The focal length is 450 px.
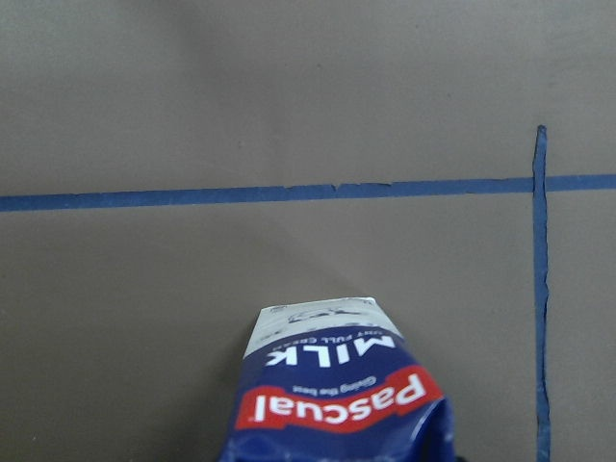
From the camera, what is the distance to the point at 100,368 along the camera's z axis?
0.293 metres

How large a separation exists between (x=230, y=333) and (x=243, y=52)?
18.1cm

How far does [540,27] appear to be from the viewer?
0.943ft

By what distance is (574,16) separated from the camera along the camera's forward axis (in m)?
0.287

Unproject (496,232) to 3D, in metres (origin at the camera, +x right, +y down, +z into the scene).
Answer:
(0.122, -0.001, 0.292)

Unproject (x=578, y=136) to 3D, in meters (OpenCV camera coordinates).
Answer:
(0.176, -0.063, 0.291)

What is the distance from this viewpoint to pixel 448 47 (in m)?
0.287

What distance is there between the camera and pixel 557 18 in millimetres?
287

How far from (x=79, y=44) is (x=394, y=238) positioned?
236 millimetres

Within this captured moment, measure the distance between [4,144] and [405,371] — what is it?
0.285 meters

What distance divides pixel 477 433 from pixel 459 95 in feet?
0.729

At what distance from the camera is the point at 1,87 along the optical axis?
0.284 m

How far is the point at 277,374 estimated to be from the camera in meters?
0.153

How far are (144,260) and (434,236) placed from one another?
0.620 ft

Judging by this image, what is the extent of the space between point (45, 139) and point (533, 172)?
12.42 inches

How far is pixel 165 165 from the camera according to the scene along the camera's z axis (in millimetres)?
288

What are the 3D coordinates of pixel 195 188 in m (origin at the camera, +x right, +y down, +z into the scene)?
(-0.073, -0.029, 0.289)

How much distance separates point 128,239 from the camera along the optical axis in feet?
0.952
